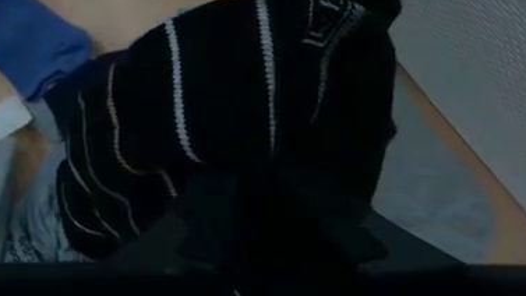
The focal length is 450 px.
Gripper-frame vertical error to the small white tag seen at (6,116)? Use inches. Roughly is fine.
5 in down
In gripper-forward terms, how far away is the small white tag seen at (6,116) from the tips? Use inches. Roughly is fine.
12 in
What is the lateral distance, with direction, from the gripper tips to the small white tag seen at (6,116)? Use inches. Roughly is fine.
8 in left
